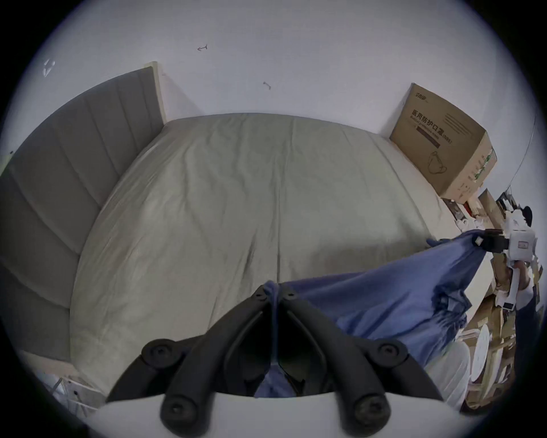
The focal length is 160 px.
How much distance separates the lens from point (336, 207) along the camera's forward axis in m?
0.394

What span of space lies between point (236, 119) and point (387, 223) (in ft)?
2.554

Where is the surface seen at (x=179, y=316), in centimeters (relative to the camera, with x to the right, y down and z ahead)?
(-16.2, 16.7, 21.6)

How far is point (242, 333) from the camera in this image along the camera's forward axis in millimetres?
60

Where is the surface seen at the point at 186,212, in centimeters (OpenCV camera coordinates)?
(-20.2, -1.7, 34.0)

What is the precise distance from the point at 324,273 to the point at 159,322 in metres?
0.320

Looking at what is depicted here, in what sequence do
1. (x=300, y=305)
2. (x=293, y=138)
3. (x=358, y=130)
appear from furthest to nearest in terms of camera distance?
(x=358, y=130)
(x=293, y=138)
(x=300, y=305)

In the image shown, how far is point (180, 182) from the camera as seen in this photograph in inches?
15.53

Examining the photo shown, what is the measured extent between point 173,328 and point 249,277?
0.170 m

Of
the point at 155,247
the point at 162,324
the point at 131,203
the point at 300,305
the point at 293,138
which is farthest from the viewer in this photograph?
the point at 293,138

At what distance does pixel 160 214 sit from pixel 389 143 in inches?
50.18

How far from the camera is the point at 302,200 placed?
39.4 cm

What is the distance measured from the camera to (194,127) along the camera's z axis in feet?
2.033

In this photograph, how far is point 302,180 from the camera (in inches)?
17.36

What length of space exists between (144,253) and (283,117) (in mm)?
847

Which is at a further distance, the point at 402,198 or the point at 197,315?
the point at 402,198

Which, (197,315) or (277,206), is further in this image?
(277,206)

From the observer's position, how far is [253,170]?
0.447 meters

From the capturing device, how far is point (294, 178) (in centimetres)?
44.3

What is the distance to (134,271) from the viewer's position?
24.3 cm

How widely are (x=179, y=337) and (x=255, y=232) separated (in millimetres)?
249

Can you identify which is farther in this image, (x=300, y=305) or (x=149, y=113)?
(x=149, y=113)

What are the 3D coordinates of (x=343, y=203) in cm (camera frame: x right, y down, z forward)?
(18.6, -4.3, 40.7)
